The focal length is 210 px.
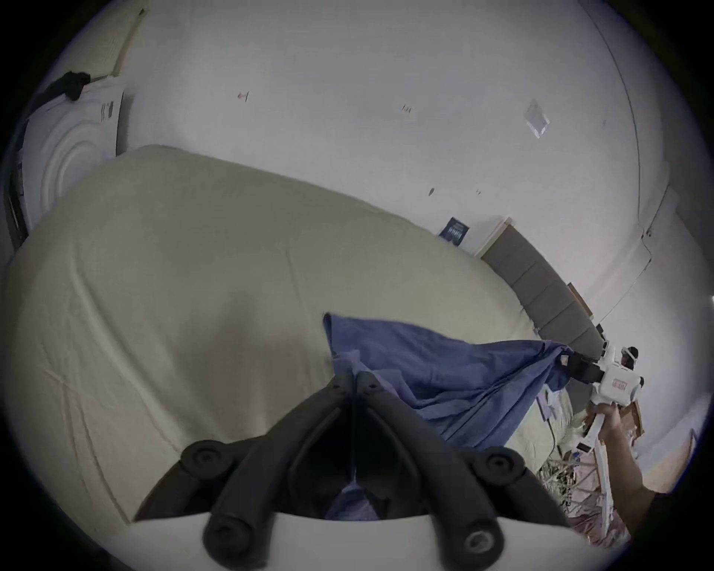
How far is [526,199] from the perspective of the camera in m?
1.051

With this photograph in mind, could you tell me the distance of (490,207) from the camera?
3.554 feet

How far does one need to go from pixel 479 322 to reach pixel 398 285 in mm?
333

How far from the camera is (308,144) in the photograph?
728 mm

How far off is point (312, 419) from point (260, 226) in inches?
18.44

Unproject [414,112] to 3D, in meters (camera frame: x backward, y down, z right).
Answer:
(-0.678, -0.742, 0.241)

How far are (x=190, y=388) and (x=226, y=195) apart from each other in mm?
497

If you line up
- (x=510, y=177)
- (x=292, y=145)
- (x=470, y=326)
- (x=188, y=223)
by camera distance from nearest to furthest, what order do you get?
(x=188, y=223)
(x=470, y=326)
(x=292, y=145)
(x=510, y=177)

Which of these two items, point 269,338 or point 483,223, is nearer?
point 269,338

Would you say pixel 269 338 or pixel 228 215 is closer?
pixel 269 338

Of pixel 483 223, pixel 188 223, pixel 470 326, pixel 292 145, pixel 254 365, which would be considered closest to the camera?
pixel 254 365

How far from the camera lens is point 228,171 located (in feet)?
1.908

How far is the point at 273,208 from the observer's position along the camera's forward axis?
1.729 feet

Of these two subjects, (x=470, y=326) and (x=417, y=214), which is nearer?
(x=470, y=326)

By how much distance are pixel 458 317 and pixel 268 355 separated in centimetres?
52.7

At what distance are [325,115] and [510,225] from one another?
1.220 metres

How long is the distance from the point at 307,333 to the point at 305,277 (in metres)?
0.126

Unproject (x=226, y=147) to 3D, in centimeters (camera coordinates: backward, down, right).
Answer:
(-64.6, -58.6, -55.0)

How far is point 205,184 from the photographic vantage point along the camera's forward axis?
1.511 ft

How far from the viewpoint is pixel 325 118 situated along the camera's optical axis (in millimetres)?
663

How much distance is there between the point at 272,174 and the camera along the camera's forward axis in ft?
2.357

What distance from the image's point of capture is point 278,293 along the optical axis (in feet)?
1.132

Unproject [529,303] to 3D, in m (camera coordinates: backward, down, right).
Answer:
(-0.877, 0.093, 0.915)
